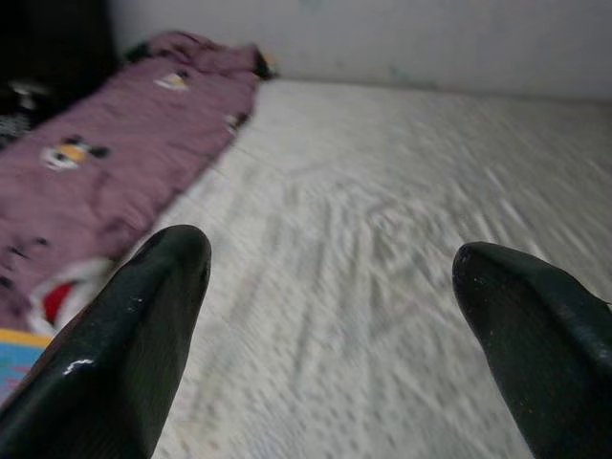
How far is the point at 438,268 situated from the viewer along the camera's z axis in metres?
0.54

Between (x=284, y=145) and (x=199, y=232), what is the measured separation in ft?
2.60

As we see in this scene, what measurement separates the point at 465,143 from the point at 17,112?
1243 mm

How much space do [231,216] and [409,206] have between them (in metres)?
0.30

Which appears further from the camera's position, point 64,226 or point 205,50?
point 205,50

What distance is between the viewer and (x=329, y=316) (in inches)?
18.11

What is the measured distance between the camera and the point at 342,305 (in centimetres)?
47.4

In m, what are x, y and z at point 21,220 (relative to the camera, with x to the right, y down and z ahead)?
(-0.406, -0.015, 0.547)

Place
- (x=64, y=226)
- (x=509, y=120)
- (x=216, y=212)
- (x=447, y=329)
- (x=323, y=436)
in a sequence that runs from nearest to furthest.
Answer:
1. (x=323, y=436)
2. (x=447, y=329)
3. (x=64, y=226)
4. (x=216, y=212)
5. (x=509, y=120)

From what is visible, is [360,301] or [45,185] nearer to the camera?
[360,301]

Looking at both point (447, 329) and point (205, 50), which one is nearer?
point (447, 329)

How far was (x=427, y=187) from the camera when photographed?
73.7cm

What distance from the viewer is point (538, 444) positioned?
7.0 centimetres

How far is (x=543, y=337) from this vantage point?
67 millimetres

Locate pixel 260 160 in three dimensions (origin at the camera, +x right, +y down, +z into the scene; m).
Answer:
(-0.100, -0.146, 0.804)

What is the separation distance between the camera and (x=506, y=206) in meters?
0.70

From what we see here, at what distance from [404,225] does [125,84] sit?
88.2 cm

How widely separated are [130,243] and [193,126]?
1.400ft

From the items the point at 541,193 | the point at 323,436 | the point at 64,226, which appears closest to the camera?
the point at 323,436

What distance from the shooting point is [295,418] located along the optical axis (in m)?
0.35

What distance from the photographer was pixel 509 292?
0.08 meters

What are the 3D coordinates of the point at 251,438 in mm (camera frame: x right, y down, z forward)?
(-49, 181, 338)

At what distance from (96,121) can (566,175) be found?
3.422 feet
